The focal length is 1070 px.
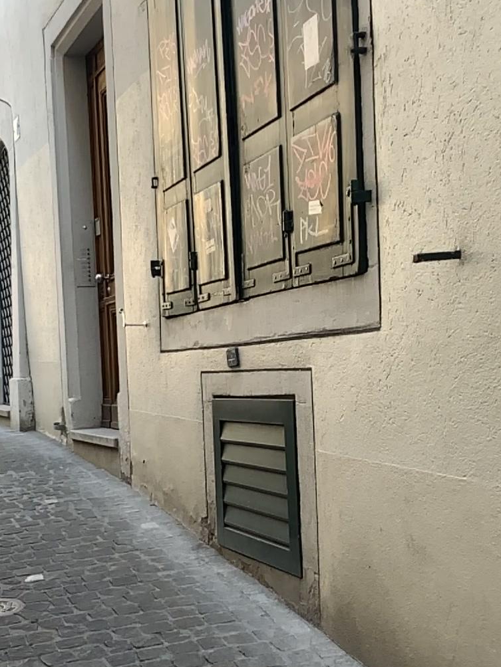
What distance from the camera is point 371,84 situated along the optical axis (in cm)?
305

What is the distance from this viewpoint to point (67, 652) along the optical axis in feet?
11.1

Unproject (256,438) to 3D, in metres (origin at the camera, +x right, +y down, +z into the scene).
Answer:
(0.02, 0.40, 4.01)

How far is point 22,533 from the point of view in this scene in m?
4.80

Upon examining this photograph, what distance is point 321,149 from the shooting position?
338 cm

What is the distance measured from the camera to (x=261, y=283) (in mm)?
3887

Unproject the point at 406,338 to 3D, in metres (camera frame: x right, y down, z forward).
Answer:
(0.42, 0.01, 2.92)

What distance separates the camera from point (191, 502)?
476 centimetres

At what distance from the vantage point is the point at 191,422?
470cm

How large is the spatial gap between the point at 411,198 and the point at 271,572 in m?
1.65

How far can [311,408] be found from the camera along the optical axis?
3552 millimetres

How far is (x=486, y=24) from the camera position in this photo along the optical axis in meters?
2.49

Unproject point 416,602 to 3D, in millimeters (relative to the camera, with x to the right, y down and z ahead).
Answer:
(455, 739, 2922)

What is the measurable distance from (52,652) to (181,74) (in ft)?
7.89
